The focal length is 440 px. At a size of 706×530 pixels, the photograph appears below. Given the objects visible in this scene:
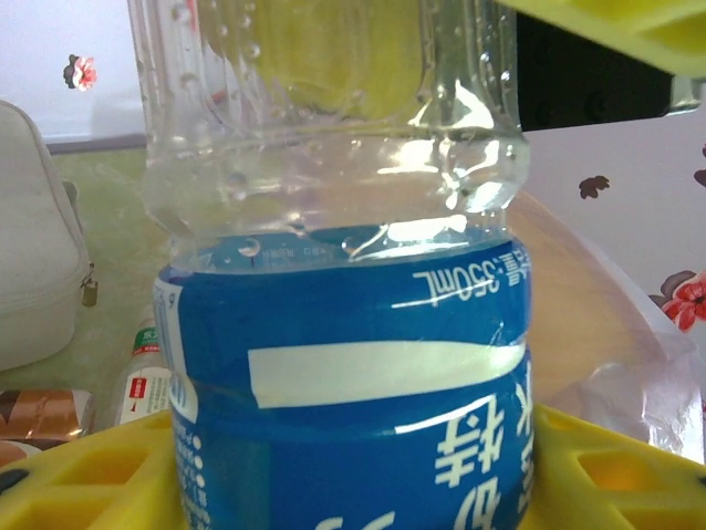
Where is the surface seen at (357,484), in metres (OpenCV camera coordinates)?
(0.001, 0.028, 0.054)

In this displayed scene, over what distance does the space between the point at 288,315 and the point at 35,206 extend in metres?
0.417

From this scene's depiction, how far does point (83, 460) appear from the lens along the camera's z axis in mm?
70

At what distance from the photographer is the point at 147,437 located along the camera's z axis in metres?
0.076

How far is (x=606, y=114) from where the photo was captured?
0.319ft

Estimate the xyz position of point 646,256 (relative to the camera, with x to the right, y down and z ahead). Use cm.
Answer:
(42.9, -1.3, 62.9)

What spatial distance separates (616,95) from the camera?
0.094 meters

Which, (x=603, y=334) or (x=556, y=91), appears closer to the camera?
(x=556, y=91)

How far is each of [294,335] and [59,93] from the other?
615 millimetres

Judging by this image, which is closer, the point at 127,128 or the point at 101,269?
the point at 101,269

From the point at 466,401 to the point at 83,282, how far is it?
37.5cm

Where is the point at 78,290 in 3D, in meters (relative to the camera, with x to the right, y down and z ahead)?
(-0.223, 0.021, 0.350)

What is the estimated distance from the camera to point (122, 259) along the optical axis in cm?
48.5

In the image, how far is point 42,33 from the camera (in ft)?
1.512

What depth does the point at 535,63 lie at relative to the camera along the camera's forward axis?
0.113 m

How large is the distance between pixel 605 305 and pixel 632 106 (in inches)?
9.88

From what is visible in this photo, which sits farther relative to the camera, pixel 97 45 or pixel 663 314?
pixel 97 45

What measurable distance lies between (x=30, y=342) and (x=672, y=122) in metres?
0.762

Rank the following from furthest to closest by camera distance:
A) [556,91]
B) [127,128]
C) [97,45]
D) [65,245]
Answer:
[127,128]
[97,45]
[65,245]
[556,91]

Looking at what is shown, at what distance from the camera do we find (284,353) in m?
0.055

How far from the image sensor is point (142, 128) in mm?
636

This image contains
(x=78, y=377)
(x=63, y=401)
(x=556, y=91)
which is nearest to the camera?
(x=556, y=91)
